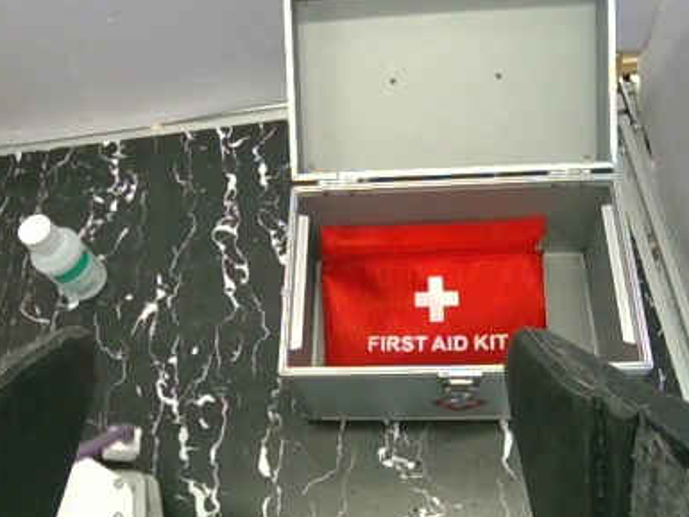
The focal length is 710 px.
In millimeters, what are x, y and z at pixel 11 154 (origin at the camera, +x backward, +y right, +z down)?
(-772, -369, -115)

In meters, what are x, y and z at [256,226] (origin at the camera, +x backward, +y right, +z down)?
(-0.693, -0.086, -0.032)

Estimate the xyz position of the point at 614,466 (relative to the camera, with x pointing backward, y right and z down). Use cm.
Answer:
(-9.6, 3.7, 2.8)

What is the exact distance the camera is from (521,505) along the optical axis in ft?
1.777

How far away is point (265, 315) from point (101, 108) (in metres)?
0.318

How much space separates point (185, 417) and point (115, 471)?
180 mm

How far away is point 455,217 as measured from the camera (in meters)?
0.591

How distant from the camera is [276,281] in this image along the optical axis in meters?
0.660

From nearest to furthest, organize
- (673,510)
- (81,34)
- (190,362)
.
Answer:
1. (673,510)
2. (190,362)
3. (81,34)

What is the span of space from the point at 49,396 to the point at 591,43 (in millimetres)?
546

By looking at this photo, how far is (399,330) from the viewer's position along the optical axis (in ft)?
1.909

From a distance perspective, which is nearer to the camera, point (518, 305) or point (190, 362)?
point (518, 305)

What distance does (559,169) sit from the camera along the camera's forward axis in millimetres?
544

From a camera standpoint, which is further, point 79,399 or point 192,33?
point 192,33

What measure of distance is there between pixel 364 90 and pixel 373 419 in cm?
27.2

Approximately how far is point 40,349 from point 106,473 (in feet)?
1.054

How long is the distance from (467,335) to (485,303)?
3.0cm

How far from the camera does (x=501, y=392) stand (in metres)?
0.515

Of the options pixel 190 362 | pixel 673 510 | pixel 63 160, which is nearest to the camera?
pixel 673 510

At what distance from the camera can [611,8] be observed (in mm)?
534

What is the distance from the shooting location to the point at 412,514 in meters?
0.547

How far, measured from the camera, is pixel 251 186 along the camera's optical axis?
716mm

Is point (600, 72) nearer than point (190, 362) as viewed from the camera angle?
Yes
